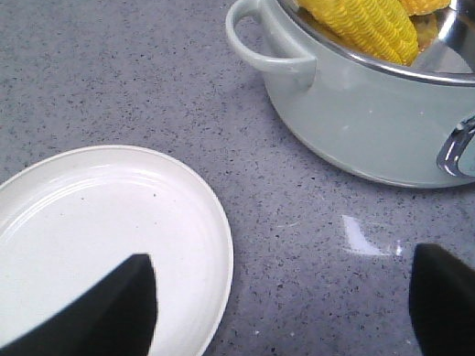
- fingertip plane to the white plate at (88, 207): 20.6 cm
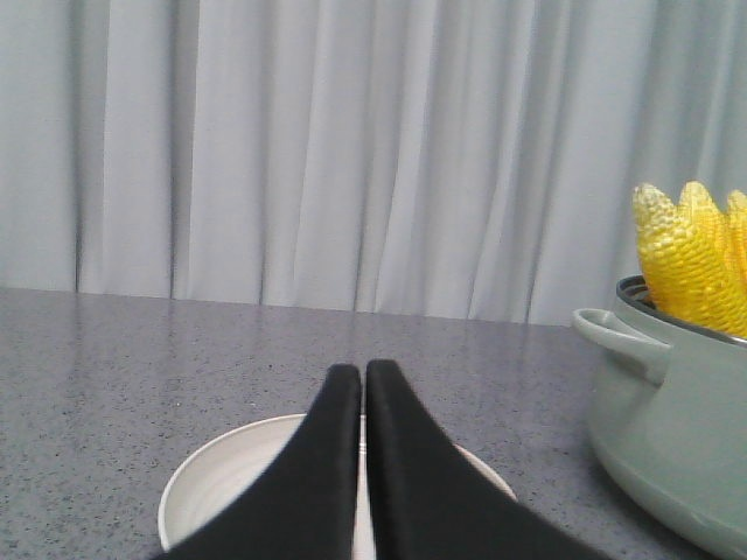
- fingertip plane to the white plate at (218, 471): 17.1 cm
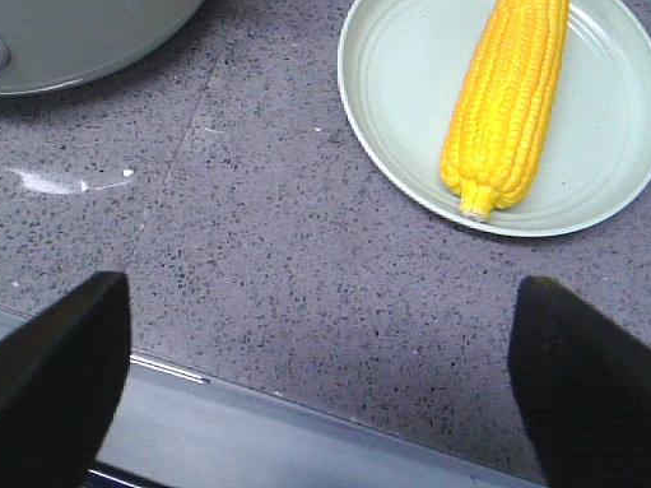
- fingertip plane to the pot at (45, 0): 18.5 cm
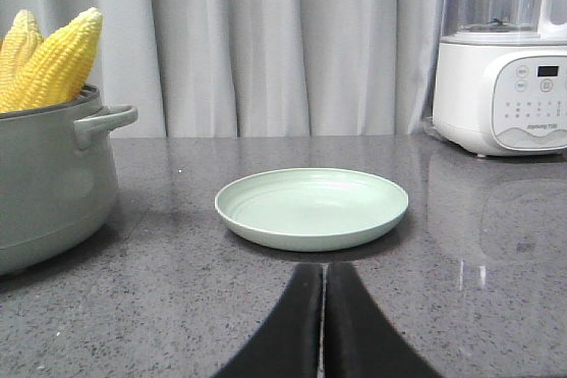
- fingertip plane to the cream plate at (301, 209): 37.8 cm
